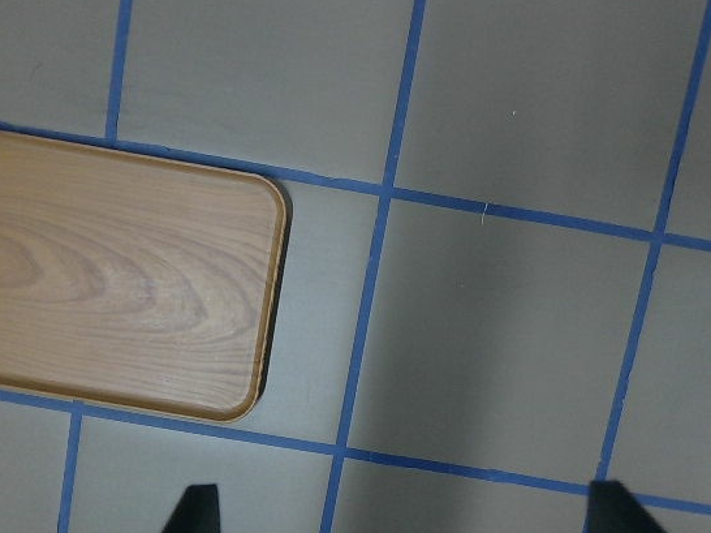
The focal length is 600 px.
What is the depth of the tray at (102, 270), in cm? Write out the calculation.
Real span ~ 22.2 cm
Opposite edges: (76, 396), (116, 152)
Apparent span = sqrt((116 - 76)**2 + (396 - 152)**2) = 247 px
Distance = focal length * real span / apparent span = 600 * 22.2 / 247 = 53.9 cm
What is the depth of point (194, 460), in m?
0.554
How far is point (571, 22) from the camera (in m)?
0.509
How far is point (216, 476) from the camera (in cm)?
55.6
